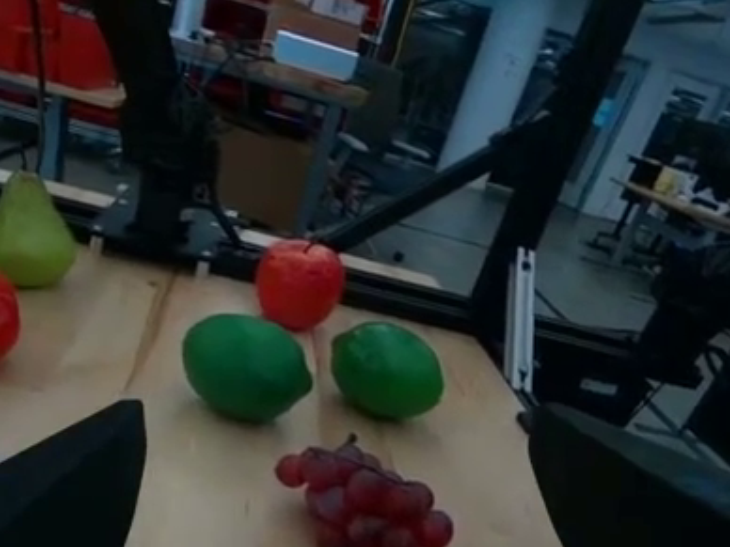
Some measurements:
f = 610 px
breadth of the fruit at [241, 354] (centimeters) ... 6.8
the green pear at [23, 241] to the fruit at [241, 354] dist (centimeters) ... 21.7
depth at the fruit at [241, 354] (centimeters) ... 38.6
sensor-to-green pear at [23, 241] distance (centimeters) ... 47.6
